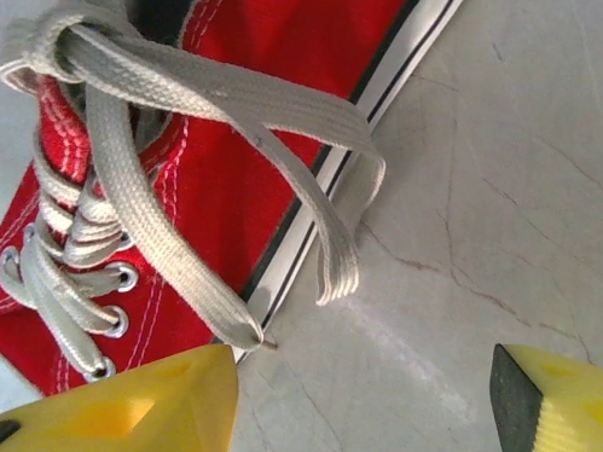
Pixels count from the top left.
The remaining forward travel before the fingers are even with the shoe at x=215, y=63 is 0.8 inches.
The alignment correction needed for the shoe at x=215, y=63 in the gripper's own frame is 1.1 inches to the left and 2.2 inches up.
